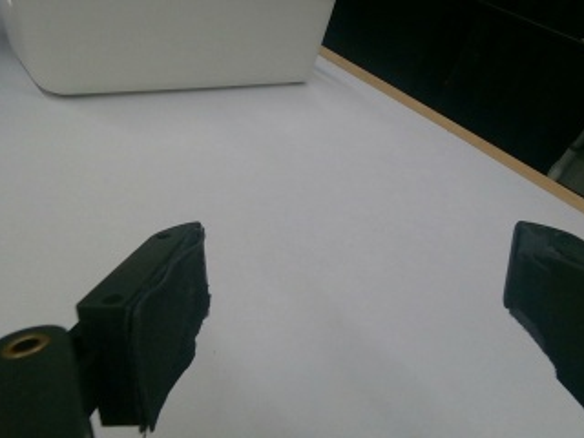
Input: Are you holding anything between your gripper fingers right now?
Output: No, there is nothing between the fingers.
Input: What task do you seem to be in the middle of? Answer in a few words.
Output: Unclear; open gripper over a white surface.
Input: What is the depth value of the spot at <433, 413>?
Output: roughly 17.4 cm
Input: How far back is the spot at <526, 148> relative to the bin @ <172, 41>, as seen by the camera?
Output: roughly 134.7 cm
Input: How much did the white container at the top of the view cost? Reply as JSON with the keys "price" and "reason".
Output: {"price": null, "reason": "The photo doesn't show what the container cost."}
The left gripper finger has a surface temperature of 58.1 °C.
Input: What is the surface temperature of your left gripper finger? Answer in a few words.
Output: 58.1 °C
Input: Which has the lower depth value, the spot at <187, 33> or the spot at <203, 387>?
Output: the spot at <203, 387>
